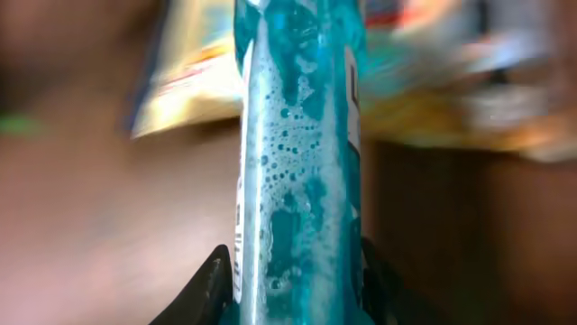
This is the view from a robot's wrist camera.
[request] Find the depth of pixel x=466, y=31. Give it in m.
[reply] 0.107 m
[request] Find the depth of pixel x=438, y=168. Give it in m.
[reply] 0.141 m
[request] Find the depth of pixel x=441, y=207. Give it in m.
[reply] 0.137 m
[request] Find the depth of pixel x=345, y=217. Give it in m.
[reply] 0.063 m
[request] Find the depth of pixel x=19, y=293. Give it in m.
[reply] 0.210 m
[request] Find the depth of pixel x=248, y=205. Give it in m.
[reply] 0.065 m
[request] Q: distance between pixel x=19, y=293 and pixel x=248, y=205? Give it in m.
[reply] 0.250 m
